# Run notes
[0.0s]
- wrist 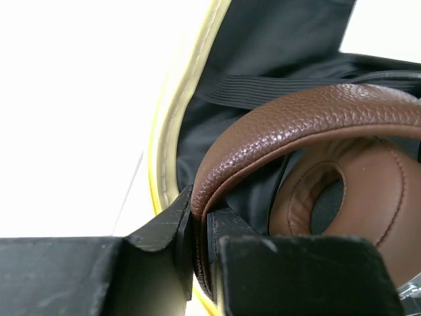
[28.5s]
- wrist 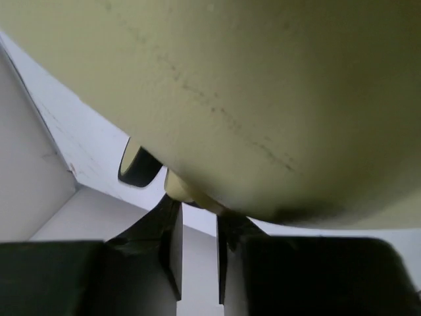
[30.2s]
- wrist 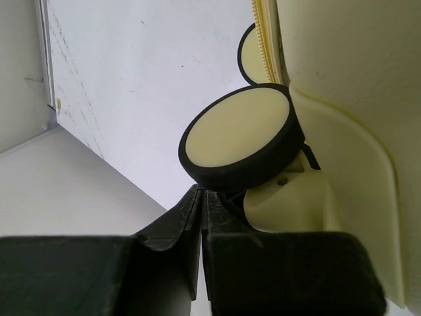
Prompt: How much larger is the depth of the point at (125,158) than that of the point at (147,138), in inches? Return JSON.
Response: {"estimate_in": 2.5}

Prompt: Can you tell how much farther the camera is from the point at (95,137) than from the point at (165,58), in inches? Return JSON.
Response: {"estimate_in": 6.8}

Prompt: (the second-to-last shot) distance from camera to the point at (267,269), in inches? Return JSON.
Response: {"estimate_in": 1.5}

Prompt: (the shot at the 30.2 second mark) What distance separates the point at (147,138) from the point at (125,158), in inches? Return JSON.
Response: {"estimate_in": 3.5}

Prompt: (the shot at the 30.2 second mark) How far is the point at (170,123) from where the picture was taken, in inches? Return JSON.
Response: {"estimate_in": 14.4}

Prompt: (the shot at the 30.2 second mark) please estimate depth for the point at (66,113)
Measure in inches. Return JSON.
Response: {"estimate_in": 19.1}

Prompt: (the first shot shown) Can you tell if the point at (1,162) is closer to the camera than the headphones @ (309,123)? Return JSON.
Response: {"estimate": false}

